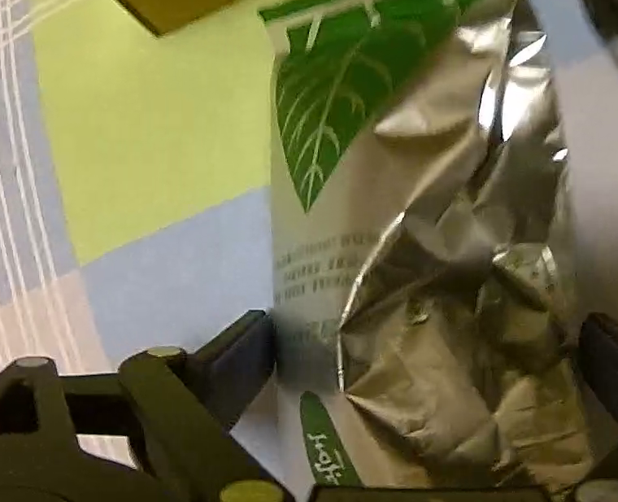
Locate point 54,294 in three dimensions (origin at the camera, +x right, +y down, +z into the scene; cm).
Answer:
(-7.9, 1.4, 17.5)

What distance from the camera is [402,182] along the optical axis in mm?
121

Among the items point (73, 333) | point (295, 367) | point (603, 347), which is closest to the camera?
point (603, 347)

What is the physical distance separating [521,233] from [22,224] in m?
0.15

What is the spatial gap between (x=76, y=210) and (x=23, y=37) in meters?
0.07

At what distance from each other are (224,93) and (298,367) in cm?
8.0

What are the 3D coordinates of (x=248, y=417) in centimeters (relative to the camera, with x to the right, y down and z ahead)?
(-1.7, 4.4, 15.7)

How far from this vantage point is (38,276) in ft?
0.58

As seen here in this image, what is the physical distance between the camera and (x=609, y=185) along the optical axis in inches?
5.70

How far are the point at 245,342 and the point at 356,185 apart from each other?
0.04m

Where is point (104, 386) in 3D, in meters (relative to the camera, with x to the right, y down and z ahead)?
(-0.035, 0.023, 0.096)

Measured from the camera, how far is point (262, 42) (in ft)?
0.56

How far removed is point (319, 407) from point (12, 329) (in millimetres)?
107

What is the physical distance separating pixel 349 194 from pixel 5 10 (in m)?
0.16

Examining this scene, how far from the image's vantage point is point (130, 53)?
179 millimetres

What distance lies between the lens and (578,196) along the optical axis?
0.15 meters

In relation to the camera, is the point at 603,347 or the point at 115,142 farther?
the point at 115,142

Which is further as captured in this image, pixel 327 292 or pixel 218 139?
pixel 218 139

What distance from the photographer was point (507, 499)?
2.50 inches

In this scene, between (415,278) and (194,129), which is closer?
(415,278)

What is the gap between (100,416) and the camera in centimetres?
9.5

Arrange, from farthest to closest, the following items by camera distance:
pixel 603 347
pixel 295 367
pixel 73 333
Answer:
1. pixel 73 333
2. pixel 295 367
3. pixel 603 347

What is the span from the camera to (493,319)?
127 mm
